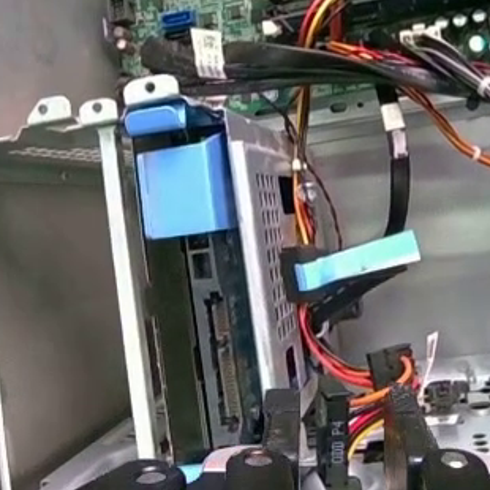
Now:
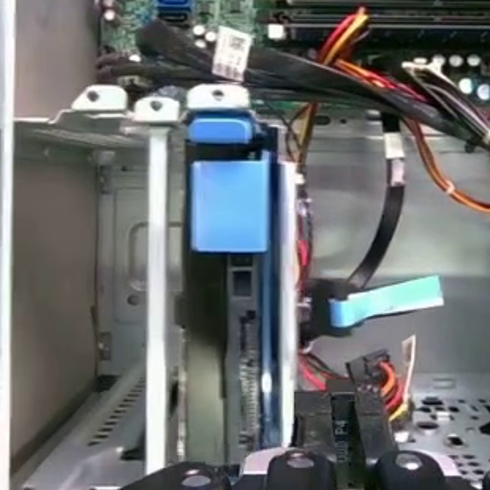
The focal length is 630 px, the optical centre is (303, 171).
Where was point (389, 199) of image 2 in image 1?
[395, 172]
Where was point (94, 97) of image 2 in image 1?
[43, 109]
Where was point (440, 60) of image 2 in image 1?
[442, 23]
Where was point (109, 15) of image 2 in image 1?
[121, 44]
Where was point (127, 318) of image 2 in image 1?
hidden
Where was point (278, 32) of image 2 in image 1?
[272, 27]
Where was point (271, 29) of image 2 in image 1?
[264, 25]
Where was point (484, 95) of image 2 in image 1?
out of view
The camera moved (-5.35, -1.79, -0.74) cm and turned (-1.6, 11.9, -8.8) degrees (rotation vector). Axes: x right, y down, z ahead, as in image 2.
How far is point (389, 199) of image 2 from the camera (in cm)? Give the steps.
Match in image 1: (395, 172)
Lens distortion: small
With the camera's turn undone = (395, 172) rotated by (1.6, -11.9, 8.8) degrees = (264, 158)
Parallax in x = 264 − 389 = -125 px
Pixels from centre = 264 − 303 = -39 px
Depth = (focal length × move right − pixels from centre × move ahead) ÷ parallax = (630 × (-5.35) − (-39) × (-0.74)) ÷ (-125) = (-3370.5 − 28.86) ÷ (-125) = -3399.36 ÷ (-125) = 27.2 cm
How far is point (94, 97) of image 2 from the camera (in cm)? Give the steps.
Match in image 1: (43, 109)
Lens distortion: small
With the camera's turn undone = (43, 109) rotated by (1.6, -11.9, 8.8) degrees = (-112, 28)
Parallax in x = -112 − 94 = -206 px
Pixels from centre = -112 − 303 = -415 px
Depth = (focal length × move right − pixels from centre × move ahead) ÷ parallax = (630 × (-5.35) − (-415) × (-0.74)) ÷ (-206) = (-3370.5 − 307.1) ÷ (-206) = -3677.6 ÷ (-206) = 17.9 cm
